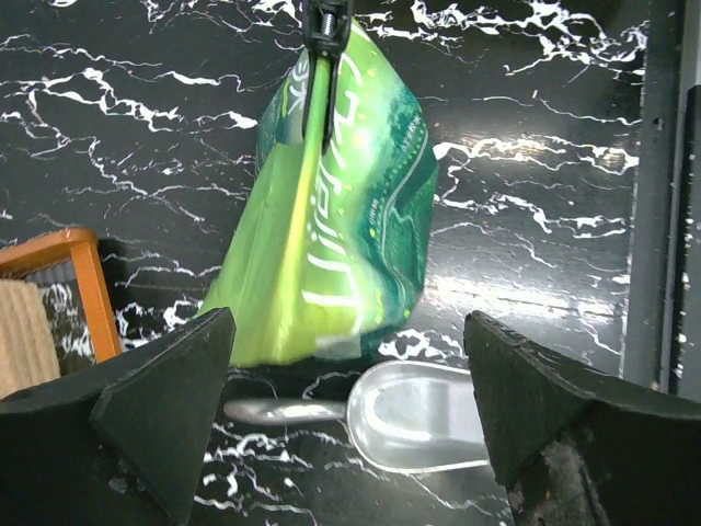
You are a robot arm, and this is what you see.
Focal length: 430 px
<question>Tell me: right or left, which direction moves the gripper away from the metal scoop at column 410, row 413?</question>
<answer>Left</answer>
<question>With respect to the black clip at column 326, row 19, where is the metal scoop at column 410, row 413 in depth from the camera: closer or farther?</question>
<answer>Farther</answer>
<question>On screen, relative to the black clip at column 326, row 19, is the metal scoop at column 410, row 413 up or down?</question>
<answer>Down</answer>
